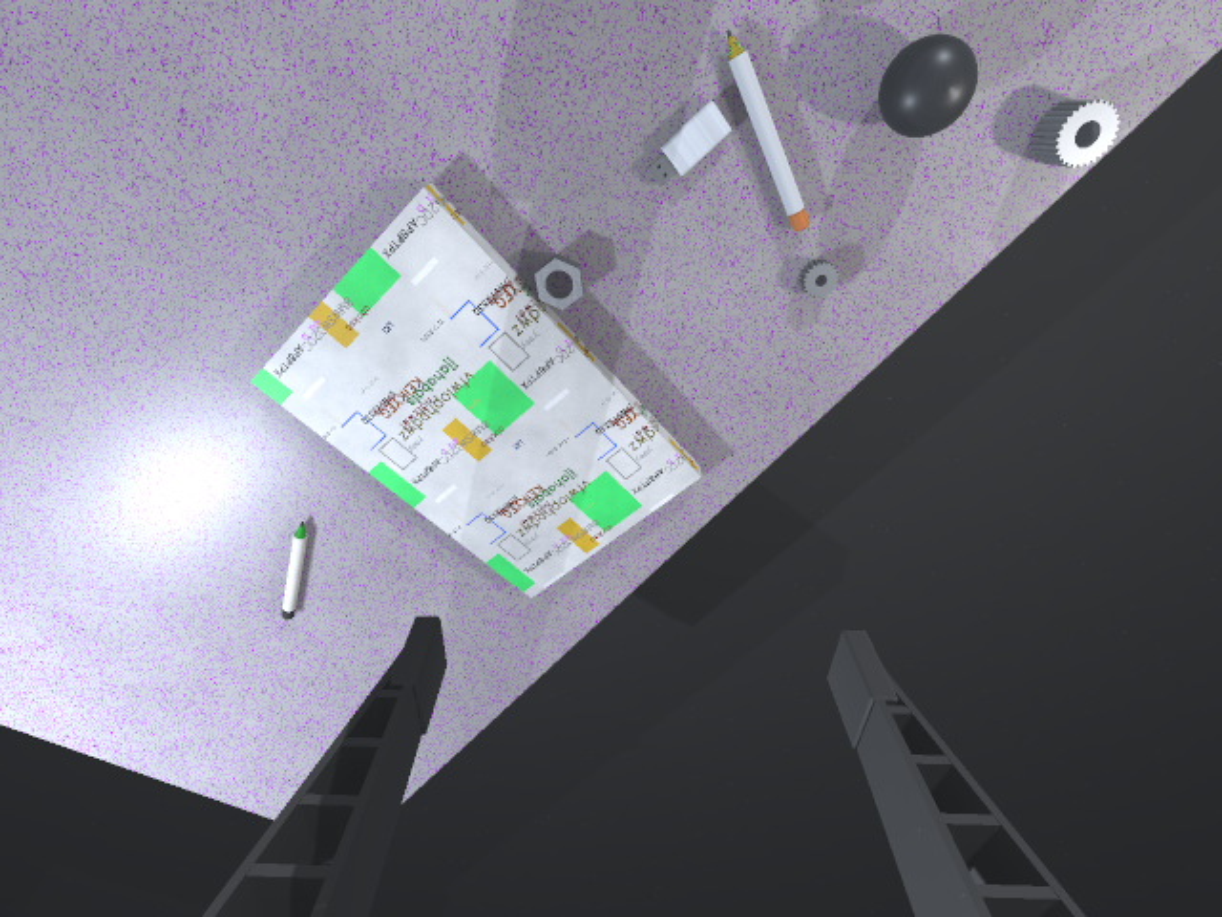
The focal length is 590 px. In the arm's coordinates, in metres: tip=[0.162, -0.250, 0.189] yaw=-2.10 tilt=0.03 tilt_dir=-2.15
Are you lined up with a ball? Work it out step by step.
Ball: pixel (928, 85)
Where the gripper would land: (615, 321)
Gap right in the image ~ 0.136 m
Gap up in the image ~ 0.127 m
Image right, in the arm's axes = (cos(yaw), sin(yaw)) = (cos(-2.10), sin(-2.10)) = (-0.505, -0.863)
Image up, in the arm's axes = (-sin(yaw), cos(yaw)) = (0.863, -0.505)
Move = gap right * image right + gap up * image up = 0.136 * (-0.505, -0.863) + 0.127 * (0.863, -0.505) = (0.041, -0.182) m
New position = tip + move = (0.162, -0.250) + (0.041, -0.182) = (0.203, -0.432) m
Length of the move = sqrt(0.041**2 + (-0.182)**2) = 0.187 m
Lined up (within 0.02 m)? 0.187 >= 0.02, so no
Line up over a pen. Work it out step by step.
Pen: pixel (766, 132)
Where the gripper would land: (615, 321)
Gap right in the image ~ 0.073 m
Gap up in the image ~ 0.105 m
Image right, in the arm's axes = (cos(yaw), sin(yaw)) = (cos(-2.10), sin(-2.10)) = (-0.505, -0.863)
Image up, in the arm's axes = (-sin(yaw), cos(yaw)) = (0.863, -0.505)
Move = gap right * image right + gap up * image up = 0.073 * (-0.505, -0.863) + 0.105 * (0.863, -0.505) = (0.054, -0.116) m
New position = tip + move = (0.162, -0.250) + (0.054, -0.116) = (0.216, -0.366) m
Length of the move = sqrt(0.054**2 + (-0.116)**2) = 0.128 m
Already lined up (within 0.02 m)? 0.128 >= 0.02, so no
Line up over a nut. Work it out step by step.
Nut: pixel (552, 295)
Where the gripper would land: (615, 321)
Gap right in the image ~ -0.038 m
Gap up in the image ~ 0.017 m
Image right, in the arm's axes = (cos(yaw), sin(yaw)) = (cos(-2.10), sin(-2.10)) = (-0.505, -0.863)
Image up, in the arm's axes = (-sin(yaw), cos(yaw)) = (0.863, -0.505)
Move = gap right * image right + gap up * image up = -0.038 * (-0.505, -0.863) + 0.017 * (0.863, -0.505) = (0.034, 0.024) m
New position = tip + move = (0.162, -0.250) + (0.034, 0.024) = (0.196, -0.226) m
Length of the move = sqrt(0.034**2 + 0.024**2) = 0.042 m
Already lined up (within 0.02 m)? 0.042 >= 0.02, so no
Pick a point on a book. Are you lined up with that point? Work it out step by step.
Book: pixel (476, 402)
Where the gripper would land: (615, 321)
Gap right in the image ~ -0.086 m
Gap up in the image ~ -0.050 m
Image right, in the arm's axes = (cos(yaw), sin(yaw)) = (cos(-2.10), sin(-2.10)) = (-0.505, -0.863)
Image up, in the arm's axes = (-sin(yaw), cos(yaw)) = (0.863, -0.505)
Move = gap right * image right + gap up * image up = -0.086 * (-0.505, -0.863) + (-0.050) * (0.863, -0.505) = (0.000, 0.099) m
New position = tip + move = (0.162, -0.250) + (0.000, 0.099) = (0.162, -0.151) m
Length of the move = sqrt(0.000**2 + 0.099**2) = 0.099 m
Lined up (within 0.02 m)? 0.099 >= 0.02, so no
